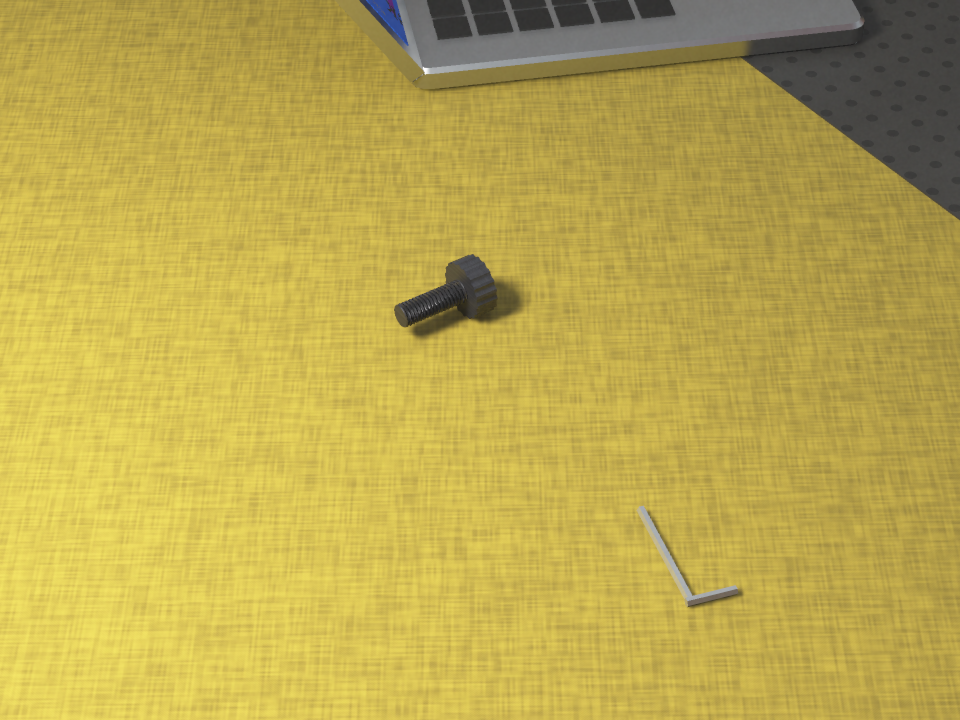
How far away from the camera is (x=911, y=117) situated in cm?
102.0

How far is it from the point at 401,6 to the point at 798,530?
0.362 metres

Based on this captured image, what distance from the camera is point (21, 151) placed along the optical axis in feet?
3.318

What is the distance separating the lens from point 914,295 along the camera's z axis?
926 millimetres

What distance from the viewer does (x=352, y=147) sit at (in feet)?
3.314

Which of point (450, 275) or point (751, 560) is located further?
point (450, 275)

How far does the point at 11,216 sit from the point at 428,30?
0.699ft

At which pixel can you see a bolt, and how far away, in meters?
[457,292], 0.908 meters

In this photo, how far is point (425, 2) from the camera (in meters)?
1.076

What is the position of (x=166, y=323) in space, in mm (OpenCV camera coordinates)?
(-125, -15, 919)

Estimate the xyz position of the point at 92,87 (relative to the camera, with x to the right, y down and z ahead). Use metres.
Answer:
(-0.176, -0.124, 1.049)

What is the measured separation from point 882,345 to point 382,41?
0.268 meters

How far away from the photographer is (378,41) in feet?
3.340

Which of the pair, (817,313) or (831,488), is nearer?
(831,488)

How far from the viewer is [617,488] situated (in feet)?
2.765

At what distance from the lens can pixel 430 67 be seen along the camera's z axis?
103.4 cm

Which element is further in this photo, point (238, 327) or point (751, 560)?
point (238, 327)

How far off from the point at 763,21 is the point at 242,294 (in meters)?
0.290
